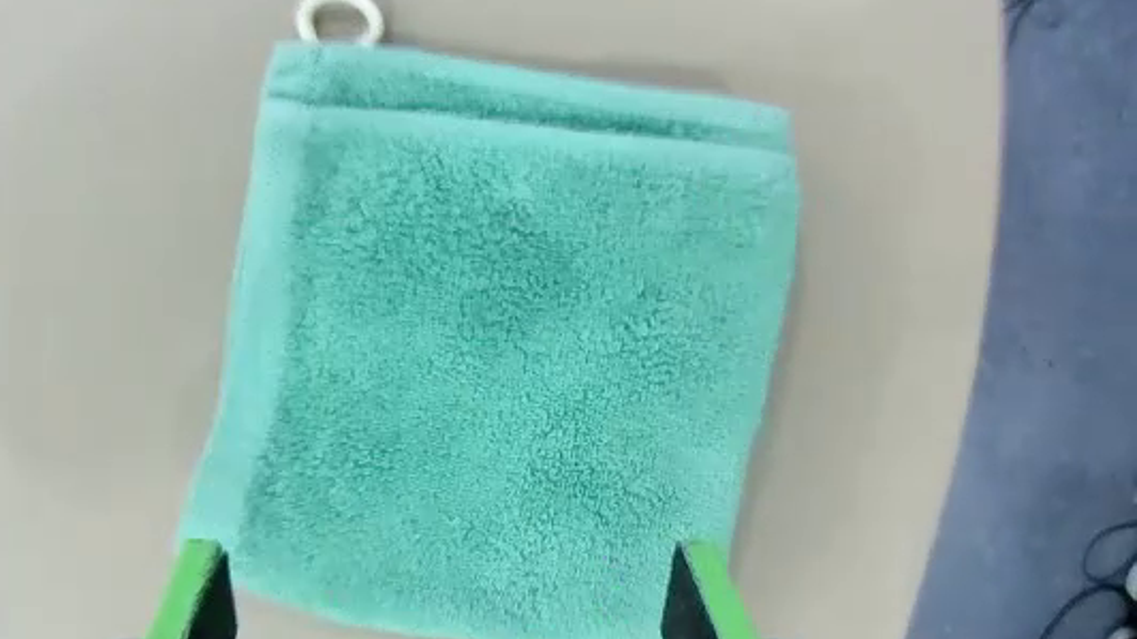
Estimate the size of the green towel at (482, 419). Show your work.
Real span ≈ 17.9 cm
Edge pixels: (442, 637), (548, 74)
Span in the image = √((548 − 442)² + (637 − 74)²) = 573 px
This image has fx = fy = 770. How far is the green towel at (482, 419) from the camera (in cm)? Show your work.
Depth = focal length × real span ÷ span in the image = 770 × 17.9 ÷ 573 = 24.1 cm
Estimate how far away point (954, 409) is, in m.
0.221
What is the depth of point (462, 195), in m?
0.225
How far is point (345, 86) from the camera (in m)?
0.234
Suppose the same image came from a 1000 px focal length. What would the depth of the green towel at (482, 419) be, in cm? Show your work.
Depth = focal length × real span ÷ span in the image = 1000 × 17.9 ÷ 573 = 31.2 cm
